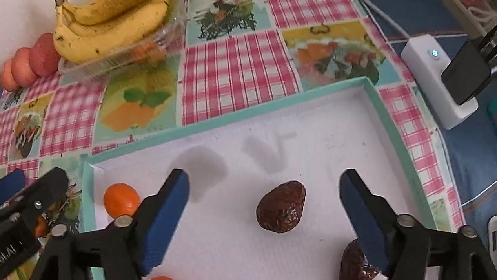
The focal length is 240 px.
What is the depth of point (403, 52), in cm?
25.7
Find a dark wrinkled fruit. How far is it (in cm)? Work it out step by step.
Pixel: (279, 209)
Opposite edges: (261, 198), (302, 212)
Size in pixels = √((302 − 261)² + (212 − 198)²) = 43 px
Real size ≈ 3.1 cm
Distance from the camera = focal length × real size ÷ size in pixels = 240 × 3.1 ÷ 43 = 17.3 cm
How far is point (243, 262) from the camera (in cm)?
16.8
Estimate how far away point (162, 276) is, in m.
0.162
